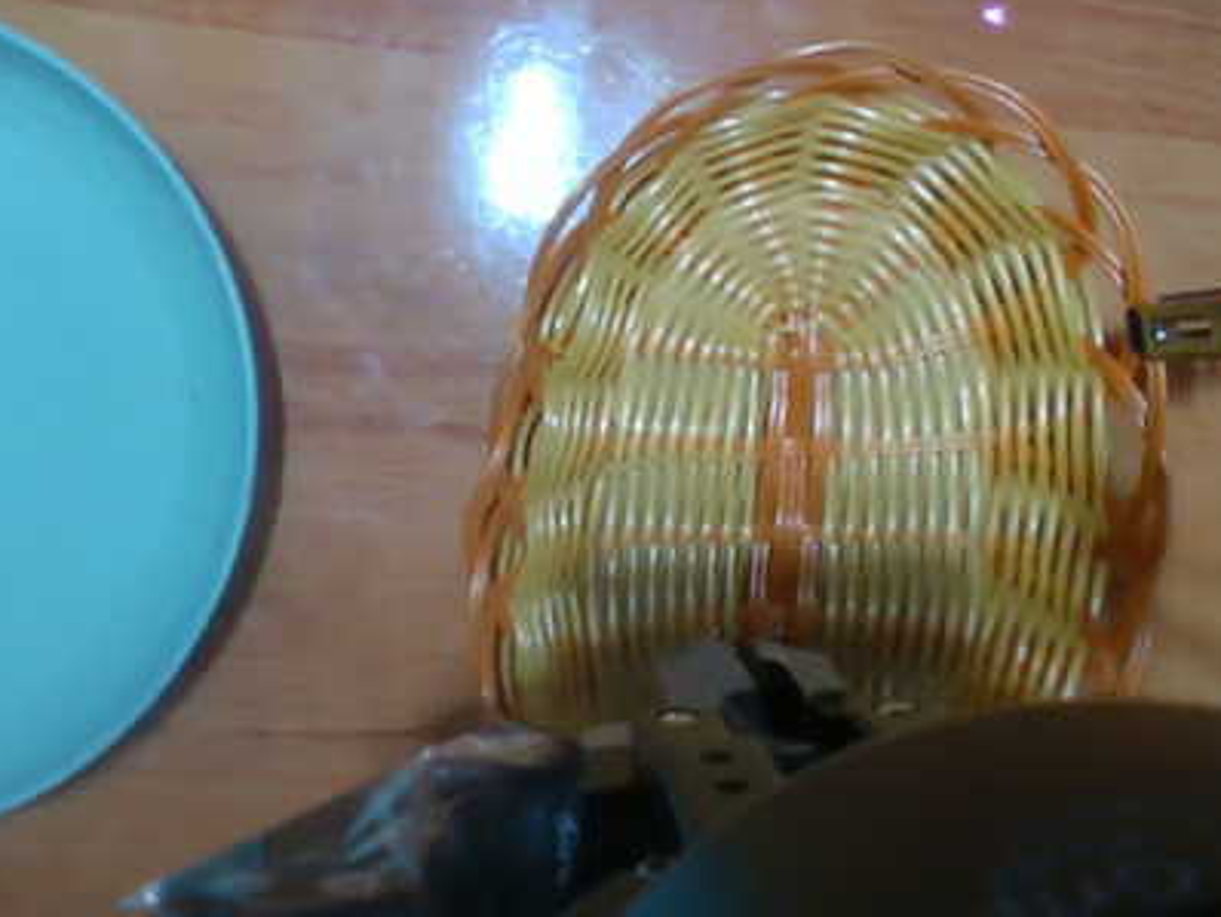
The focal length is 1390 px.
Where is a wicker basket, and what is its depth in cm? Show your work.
Pixel: (823, 381)
Opposite edges: (496, 398), (1143, 364)
Size in pixels = sqrt((1143 - 496)^2 + (398 - 364)^2) = 648 px
Actual size ≈ 14.2 cm
Depth = focal length * actual size / size in pixels = 1390 * 14.2 / 648 = 30.5 cm
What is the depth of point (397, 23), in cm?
34.4
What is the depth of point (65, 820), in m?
0.351
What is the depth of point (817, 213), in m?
0.330
